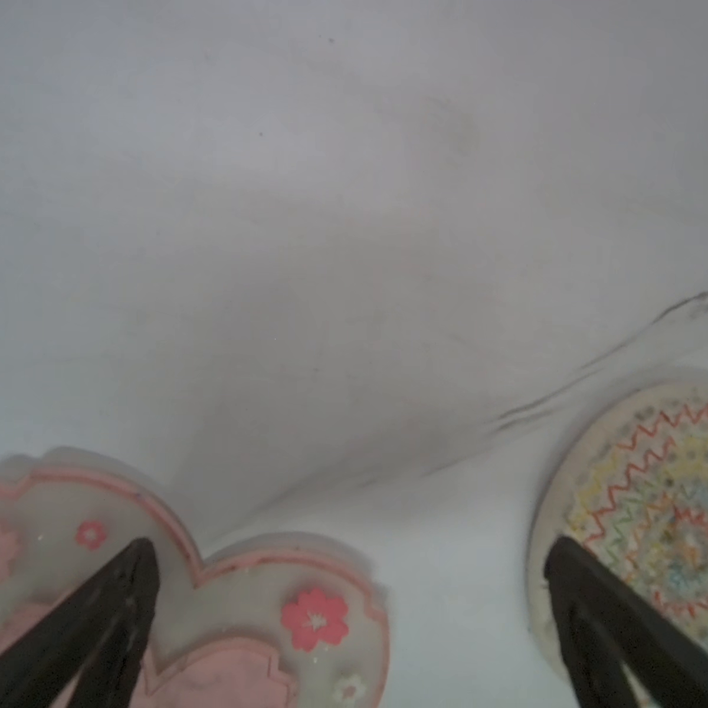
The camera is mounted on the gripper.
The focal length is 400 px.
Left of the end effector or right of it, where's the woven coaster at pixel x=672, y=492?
Right.
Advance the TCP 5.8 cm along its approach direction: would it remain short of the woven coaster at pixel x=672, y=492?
Nope.
